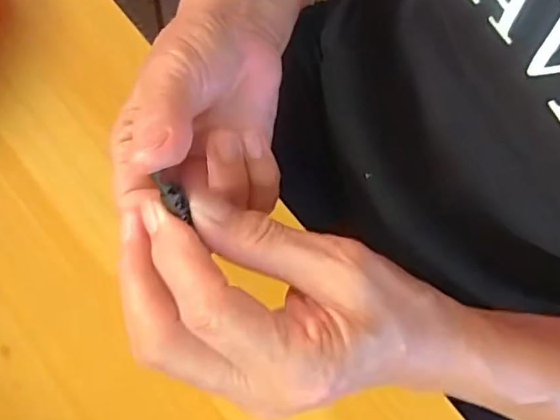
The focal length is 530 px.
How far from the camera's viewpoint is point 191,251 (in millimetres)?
180

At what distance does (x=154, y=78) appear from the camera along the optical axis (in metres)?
0.214

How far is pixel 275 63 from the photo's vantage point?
0.270 metres

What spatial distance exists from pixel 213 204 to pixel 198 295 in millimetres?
37

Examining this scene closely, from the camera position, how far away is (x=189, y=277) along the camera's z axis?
0.176 m

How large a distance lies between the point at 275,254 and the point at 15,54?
279 millimetres

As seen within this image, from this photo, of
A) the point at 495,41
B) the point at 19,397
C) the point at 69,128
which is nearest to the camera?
the point at 495,41

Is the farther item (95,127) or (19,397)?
(95,127)

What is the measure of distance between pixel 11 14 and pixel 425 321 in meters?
0.345

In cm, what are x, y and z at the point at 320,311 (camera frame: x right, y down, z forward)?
(1.3, 3.7, 19.8)

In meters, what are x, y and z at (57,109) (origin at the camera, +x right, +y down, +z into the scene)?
(-0.157, -0.071, 0.352)

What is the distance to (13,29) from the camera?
360 millimetres

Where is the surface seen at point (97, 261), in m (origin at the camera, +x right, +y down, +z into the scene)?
(-0.119, 0.033, 0.328)

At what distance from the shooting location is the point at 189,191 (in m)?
0.193

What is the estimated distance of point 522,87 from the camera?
22.7cm

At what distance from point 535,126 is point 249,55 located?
127mm

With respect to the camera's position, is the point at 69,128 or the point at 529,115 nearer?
the point at 529,115

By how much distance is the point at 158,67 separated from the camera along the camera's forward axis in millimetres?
218

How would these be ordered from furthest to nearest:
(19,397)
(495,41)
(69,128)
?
(69,128) → (19,397) → (495,41)

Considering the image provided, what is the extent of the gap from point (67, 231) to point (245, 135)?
0.532 ft

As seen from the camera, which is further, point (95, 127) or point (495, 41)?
point (95, 127)

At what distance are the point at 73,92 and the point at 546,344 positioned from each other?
319 millimetres

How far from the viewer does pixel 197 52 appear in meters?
0.228
